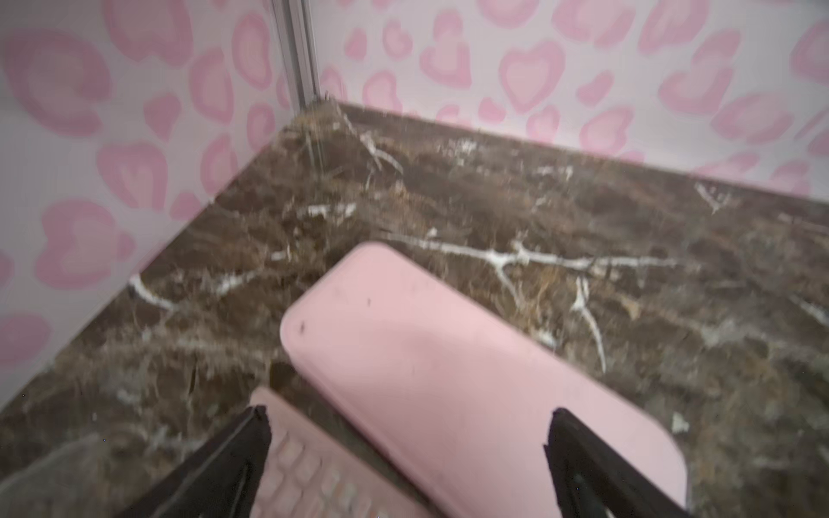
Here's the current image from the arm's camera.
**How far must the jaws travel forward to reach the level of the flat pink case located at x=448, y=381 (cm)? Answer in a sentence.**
In the gripper's forward direction, the gap from the tips to the flat pink case located at x=448, y=381 measures 4.4cm.

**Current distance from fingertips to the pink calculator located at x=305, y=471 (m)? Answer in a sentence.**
The gap from the gripper tips to the pink calculator located at x=305, y=471 is around 0.071m.

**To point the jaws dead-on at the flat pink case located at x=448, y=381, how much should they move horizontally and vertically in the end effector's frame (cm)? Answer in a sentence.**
To line the gripper up with the flat pink case located at x=448, y=381 in its own frame, it should move 2.2cm right and 3.2cm down.

